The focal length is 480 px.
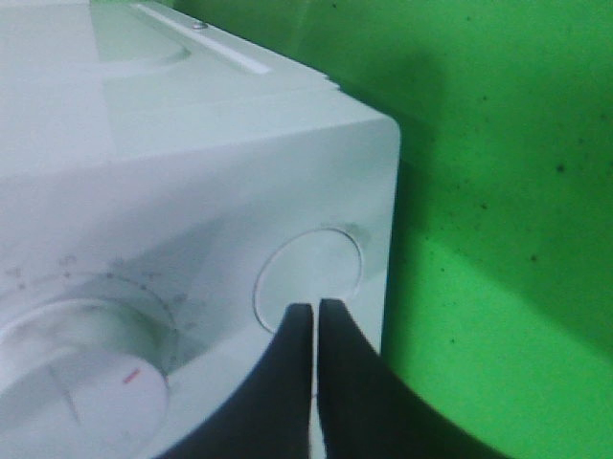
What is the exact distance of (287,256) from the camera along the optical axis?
0.421 feet

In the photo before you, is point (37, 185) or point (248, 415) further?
point (37, 185)

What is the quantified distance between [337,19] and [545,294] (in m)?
0.116

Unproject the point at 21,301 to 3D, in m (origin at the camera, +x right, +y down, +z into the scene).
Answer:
(-0.059, 0.018, 0.100)

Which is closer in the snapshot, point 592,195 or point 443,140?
point 592,195

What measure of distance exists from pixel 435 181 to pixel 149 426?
10.1 centimetres

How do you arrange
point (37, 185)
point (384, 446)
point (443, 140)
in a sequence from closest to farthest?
point (384, 446) → point (37, 185) → point (443, 140)

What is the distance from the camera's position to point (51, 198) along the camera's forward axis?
0.313 ft

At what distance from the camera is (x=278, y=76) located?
168 mm

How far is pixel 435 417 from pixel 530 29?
87mm

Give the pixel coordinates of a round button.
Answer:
[309,267]

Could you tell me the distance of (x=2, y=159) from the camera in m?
0.098

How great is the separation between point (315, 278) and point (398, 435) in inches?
2.93

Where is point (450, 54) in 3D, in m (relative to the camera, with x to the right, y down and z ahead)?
(0.039, -0.043, 0.130)

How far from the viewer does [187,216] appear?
11.0cm

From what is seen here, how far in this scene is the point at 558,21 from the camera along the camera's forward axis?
10.2 cm

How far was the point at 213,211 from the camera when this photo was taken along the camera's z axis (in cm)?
11.3

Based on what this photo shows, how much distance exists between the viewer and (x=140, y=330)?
4.25 inches

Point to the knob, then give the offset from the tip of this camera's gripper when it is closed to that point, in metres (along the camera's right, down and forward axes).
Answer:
(77, 378), offset (-0.045, 0.001, -0.026)
